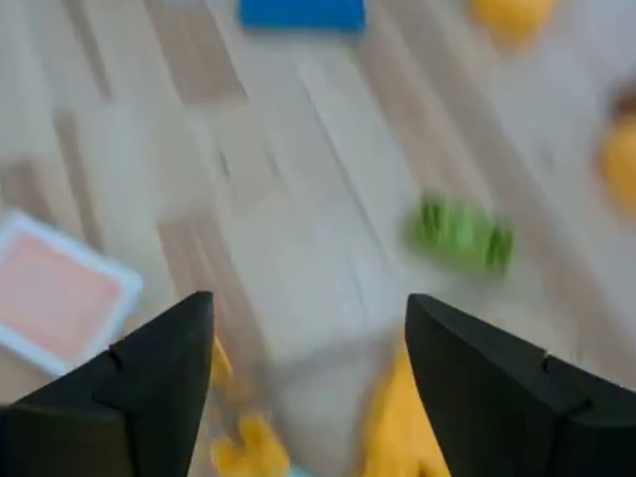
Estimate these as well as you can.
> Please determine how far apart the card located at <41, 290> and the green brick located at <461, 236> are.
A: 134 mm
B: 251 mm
B
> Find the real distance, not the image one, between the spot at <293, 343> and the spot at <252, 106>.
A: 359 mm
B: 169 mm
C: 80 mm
B
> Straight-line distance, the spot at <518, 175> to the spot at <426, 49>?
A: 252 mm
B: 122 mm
B
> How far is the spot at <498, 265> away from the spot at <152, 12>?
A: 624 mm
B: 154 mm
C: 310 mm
C
